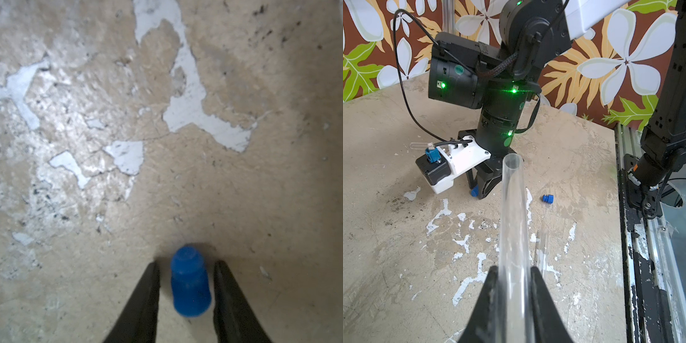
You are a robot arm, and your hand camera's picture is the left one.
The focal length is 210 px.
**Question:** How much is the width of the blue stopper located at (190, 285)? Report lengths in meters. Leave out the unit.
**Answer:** 0.015

